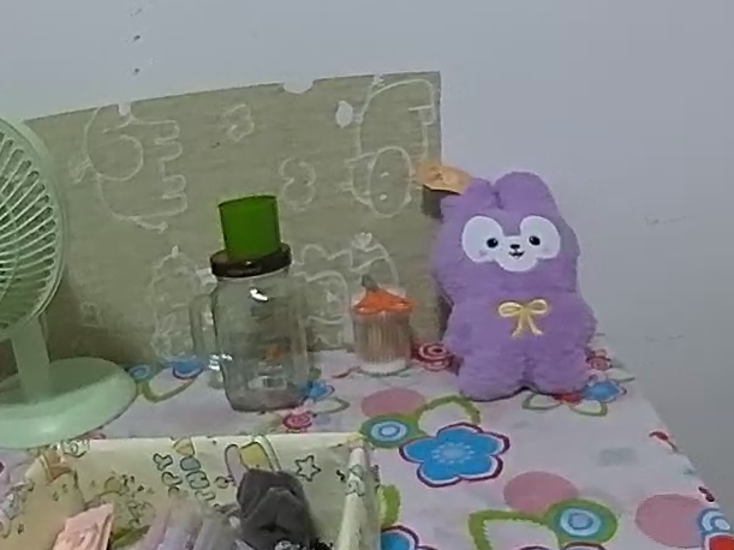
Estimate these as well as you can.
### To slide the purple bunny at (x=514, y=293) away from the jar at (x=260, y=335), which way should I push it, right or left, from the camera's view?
right

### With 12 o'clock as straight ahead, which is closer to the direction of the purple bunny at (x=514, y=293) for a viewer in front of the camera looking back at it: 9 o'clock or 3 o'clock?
9 o'clock

